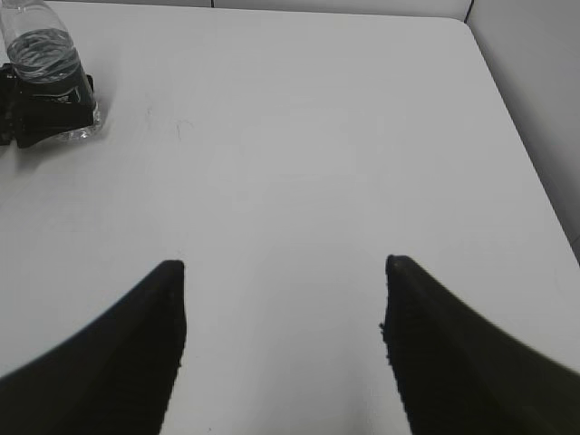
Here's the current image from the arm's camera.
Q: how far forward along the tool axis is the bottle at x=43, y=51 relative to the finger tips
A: About 33.6 cm.
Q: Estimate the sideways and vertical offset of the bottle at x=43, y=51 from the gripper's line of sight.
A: Left: 21.7 cm / up: 2.8 cm.
